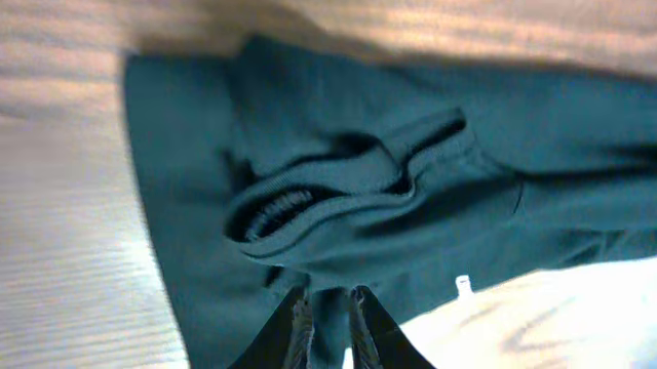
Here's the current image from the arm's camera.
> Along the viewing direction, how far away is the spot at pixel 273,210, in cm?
20.1cm
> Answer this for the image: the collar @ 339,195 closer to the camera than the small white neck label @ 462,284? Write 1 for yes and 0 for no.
1
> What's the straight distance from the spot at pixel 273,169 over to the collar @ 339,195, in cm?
4.3cm
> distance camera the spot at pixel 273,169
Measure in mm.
197mm
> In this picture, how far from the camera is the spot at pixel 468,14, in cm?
20.4cm
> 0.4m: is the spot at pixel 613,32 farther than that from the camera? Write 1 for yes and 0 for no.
0
